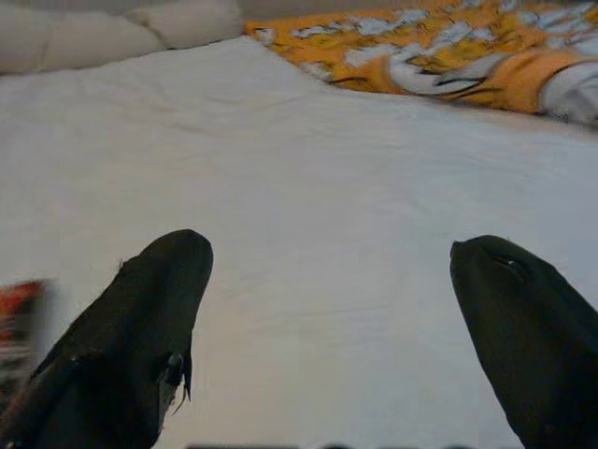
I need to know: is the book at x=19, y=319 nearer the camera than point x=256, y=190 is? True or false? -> true
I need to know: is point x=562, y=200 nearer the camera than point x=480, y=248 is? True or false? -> false
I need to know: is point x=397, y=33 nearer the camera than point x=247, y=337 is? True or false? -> false
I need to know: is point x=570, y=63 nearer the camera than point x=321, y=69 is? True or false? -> true
